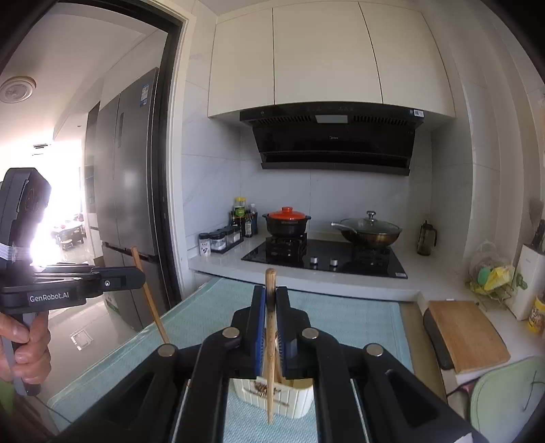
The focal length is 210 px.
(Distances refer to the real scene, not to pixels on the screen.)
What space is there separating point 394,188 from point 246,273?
3.163 feet

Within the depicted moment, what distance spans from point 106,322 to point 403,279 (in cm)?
235.2

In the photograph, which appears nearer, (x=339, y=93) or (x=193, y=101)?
(x=339, y=93)

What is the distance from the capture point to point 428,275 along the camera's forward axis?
708mm

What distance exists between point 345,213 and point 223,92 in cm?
98.8

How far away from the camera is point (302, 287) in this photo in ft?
2.547

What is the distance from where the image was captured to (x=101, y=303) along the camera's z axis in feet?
5.584

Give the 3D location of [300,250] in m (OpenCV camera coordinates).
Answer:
(0.157, 0.071, 1.031)

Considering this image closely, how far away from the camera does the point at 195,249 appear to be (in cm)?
101.1

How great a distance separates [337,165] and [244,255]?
27.53 inches

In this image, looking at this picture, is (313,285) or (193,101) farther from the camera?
(193,101)

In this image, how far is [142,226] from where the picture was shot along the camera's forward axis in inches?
38.14

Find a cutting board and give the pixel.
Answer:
(466, 333)

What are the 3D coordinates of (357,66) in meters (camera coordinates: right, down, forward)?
(0.394, -0.760, 0.645)

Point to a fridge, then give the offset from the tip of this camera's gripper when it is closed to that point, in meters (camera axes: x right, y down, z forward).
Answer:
(125, 170), offset (-0.818, -0.410, 0.815)

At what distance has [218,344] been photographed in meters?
0.071

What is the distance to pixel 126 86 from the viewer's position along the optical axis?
2.728 ft

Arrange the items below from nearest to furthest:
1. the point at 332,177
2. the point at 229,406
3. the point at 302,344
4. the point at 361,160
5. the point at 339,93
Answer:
the point at 302,344 → the point at 229,406 → the point at 339,93 → the point at 361,160 → the point at 332,177

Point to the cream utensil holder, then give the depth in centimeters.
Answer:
[299,401], 26.9 centimeters

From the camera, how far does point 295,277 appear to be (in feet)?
2.590
